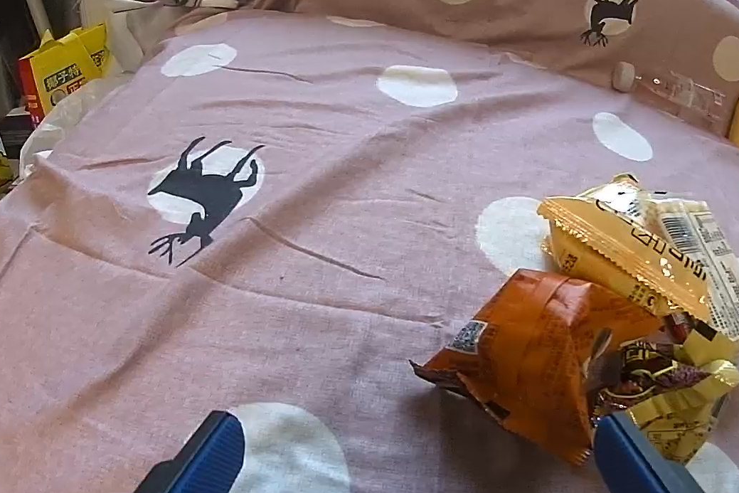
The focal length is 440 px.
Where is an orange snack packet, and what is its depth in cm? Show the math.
Location: (523, 353)
Opposite edges: (495, 418), (572, 279)
Size in pixels = sqrt((572 - 495)**2 + (418 - 279)**2) = 159 px
Physical size ~ 5.9 cm
Depth = focal length * physical size / size in pixels = 440 * 5.9 / 159 = 16.3 cm
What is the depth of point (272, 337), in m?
0.181
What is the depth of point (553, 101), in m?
0.369
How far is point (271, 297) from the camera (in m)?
0.193
